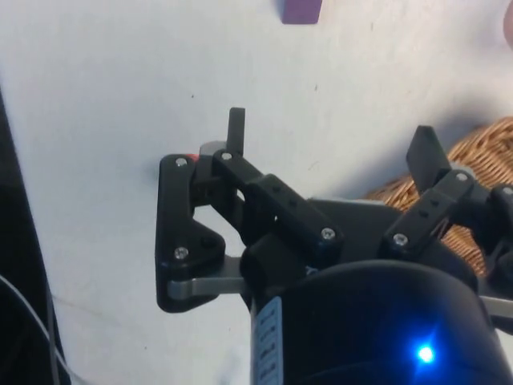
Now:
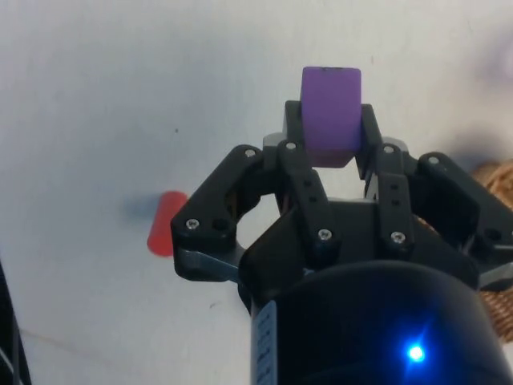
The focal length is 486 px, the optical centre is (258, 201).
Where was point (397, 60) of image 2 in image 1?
[394, 27]
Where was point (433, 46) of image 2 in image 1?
[427, 12]
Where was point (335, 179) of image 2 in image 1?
[339, 144]
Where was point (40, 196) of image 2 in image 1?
[67, 166]
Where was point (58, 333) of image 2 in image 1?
[86, 297]
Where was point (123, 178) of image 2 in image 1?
[142, 147]
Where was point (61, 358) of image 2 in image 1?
[89, 322]
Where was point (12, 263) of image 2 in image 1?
[42, 230]
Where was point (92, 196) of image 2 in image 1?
[114, 165]
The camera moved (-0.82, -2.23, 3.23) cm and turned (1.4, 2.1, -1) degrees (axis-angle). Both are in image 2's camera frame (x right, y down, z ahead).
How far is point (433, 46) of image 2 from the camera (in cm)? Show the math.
Same point in image 1: (427, 12)
Lens distortion: small
Corrected for the turn = (427, 12) rotated by (-1.4, -2.1, 1) degrees = (409, 30)
Parallax in x = 409 - 433 = -24 px
Pixels from centre = 409 - 258 = 151 px
Depth = (focal length * move right - pixels from centre * move ahead) / parallax = (486 * (-0.82) - 151 * 3.23) / (-24) = (-398.52 - 487.73) / (-24) = -886.25 / (-24) = 36.9 cm
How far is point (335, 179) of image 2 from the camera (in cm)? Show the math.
Same point in image 1: (339, 144)
Lens distortion: small
Corrected for the turn = (339, 144) rotated by (-1.4, -2.1, 1) degrees = (321, 158)
Parallax in y = 158 - 179 = -21 px
Pixels from centre = 158 - 201 = -43 px
Depth = (focal length * move down - pixels from centre * move ahead) / parallax = (486 * (-2.23) - (-43) * 3.23) / (-21) = (-1083.78 - (-138.89)) / (-21) = -944.89 / (-21) = 45.0 cm
